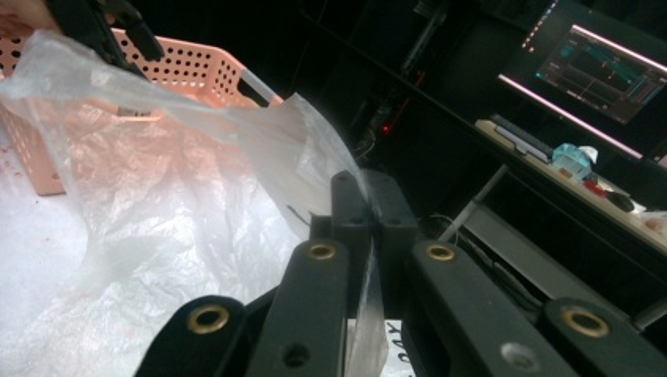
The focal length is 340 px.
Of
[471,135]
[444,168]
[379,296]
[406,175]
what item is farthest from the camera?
[406,175]

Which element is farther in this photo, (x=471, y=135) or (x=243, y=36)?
(x=243, y=36)

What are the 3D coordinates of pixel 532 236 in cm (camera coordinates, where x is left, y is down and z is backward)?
(-88.5, 21.4, -150.7)

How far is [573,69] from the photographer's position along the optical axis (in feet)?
4.263

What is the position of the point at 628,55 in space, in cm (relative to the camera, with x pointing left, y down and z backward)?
(-105.3, -47.3, -121.0)

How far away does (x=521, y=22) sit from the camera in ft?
5.451

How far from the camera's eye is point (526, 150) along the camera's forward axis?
1.128m

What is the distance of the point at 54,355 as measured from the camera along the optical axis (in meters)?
0.209

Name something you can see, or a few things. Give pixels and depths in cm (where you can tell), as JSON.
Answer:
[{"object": "plastic bag", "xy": [142, 195]}, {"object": "monitor", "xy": [604, 66], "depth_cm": 124.7}]

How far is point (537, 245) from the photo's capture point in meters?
1.496

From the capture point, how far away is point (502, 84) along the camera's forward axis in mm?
1443

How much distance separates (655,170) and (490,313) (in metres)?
1.634

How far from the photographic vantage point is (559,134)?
59.25 inches

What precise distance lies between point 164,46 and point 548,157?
1.213 m

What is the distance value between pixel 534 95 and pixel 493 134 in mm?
442

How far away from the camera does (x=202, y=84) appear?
1.811 ft

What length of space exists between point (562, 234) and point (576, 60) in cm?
70.4

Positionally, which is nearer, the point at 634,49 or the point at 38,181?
the point at 38,181
